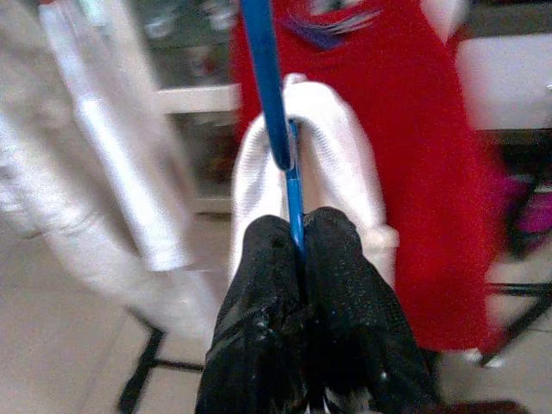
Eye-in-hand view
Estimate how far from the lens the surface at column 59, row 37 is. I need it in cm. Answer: approx. 27.2 centimeters
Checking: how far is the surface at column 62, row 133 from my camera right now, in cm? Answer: approx. 31.9 centimeters
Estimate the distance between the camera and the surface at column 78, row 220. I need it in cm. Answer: approx. 31.3 centimeters
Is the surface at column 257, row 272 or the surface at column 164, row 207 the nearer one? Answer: the surface at column 257, row 272
